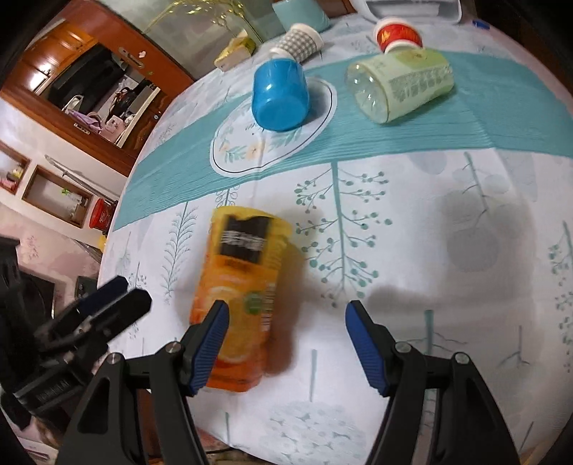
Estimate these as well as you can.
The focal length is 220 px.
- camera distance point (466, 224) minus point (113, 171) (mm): -940
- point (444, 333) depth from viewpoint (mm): 108
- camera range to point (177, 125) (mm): 447
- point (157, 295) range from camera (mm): 256
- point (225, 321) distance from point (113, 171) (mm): 1569
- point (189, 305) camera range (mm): 219
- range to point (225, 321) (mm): 112
